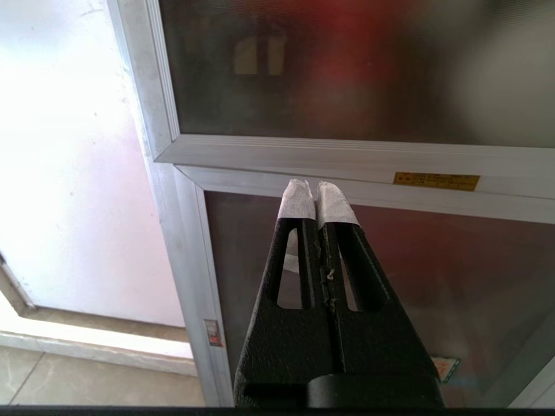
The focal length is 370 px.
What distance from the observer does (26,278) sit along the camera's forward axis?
3.475 feet

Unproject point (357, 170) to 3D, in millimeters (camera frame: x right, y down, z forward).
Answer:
(88, -41, 411)

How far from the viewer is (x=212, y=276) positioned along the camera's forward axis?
0.565 metres

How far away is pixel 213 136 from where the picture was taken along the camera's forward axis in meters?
0.424

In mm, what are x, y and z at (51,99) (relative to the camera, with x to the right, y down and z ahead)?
(-407, -195, 672)

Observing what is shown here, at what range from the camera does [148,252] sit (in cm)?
89.4

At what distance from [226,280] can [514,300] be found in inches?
16.02

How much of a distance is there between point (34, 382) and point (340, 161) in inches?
49.69

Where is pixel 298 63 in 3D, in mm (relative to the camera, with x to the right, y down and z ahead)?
(20, -140, 363)

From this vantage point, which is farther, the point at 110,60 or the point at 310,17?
the point at 110,60

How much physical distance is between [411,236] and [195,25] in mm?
339

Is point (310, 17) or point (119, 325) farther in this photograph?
point (119, 325)

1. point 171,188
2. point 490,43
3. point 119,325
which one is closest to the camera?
point 490,43

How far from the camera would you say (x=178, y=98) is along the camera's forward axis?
15.80 inches

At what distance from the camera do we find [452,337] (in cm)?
57.6

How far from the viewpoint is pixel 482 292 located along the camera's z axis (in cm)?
50.7

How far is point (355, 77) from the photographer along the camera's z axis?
364 mm

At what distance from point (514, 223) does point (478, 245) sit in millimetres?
48

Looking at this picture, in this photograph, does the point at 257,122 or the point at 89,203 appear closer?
the point at 257,122

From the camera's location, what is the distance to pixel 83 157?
74.4 centimetres

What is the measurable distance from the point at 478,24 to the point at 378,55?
86 mm

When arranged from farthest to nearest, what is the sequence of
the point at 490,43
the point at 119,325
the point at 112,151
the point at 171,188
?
the point at 119,325 → the point at 112,151 → the point at 171,188 → the point at 490,43

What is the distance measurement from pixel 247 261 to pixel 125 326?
75.9 cm
